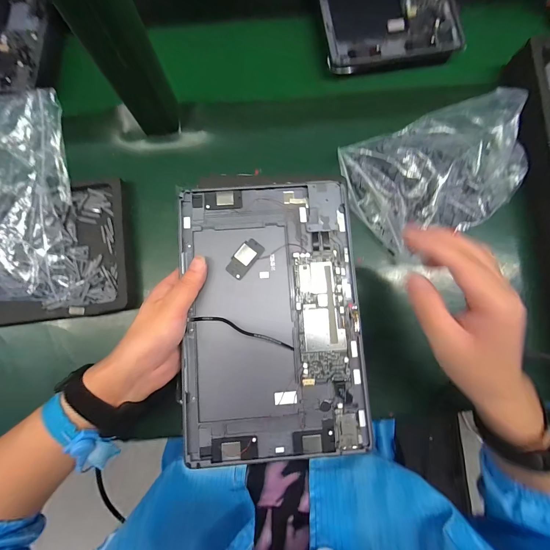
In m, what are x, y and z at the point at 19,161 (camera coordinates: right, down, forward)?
(-0.286, -0.127, 0.327)

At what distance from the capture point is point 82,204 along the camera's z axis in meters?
0.34

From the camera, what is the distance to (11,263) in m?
0.31

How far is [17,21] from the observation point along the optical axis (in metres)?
0.37

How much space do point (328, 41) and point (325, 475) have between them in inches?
19.63

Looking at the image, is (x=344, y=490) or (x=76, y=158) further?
(x=76, y=158)

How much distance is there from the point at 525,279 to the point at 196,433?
1.360 feet

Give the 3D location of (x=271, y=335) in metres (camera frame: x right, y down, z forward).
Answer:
(-0.003, 0.058, 0.280)

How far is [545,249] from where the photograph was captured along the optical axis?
0.34m

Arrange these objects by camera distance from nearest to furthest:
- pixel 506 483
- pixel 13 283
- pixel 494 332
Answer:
pixel 494 332 < pixel 506 483 < pixel 13 283

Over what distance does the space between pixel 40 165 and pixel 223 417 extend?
33.2 cm

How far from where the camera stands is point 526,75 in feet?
1.12

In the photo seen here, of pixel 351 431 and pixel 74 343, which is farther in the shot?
pixel 74 343

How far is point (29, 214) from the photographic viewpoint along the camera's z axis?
32.1 centimetres

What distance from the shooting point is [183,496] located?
0.26 m

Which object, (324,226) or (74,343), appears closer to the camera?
(324,226)

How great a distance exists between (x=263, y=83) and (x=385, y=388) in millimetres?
405

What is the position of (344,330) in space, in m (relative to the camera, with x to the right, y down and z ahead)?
(0.066, 0.053, 0.277)

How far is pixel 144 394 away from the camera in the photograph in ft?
0.83

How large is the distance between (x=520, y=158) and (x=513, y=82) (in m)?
0.12

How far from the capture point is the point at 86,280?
0.33 meters

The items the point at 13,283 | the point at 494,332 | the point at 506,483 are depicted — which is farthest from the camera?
the point at 13,283

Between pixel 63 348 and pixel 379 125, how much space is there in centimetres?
47.4
